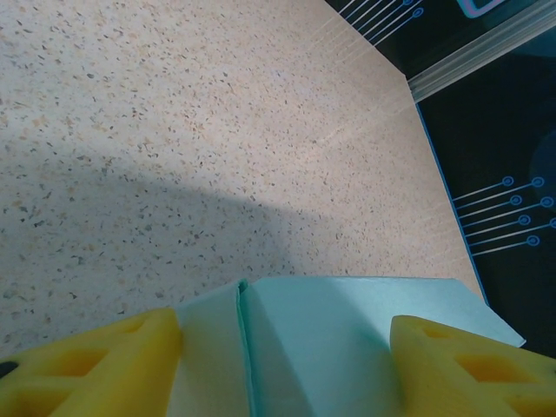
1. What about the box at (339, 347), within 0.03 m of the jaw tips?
yes
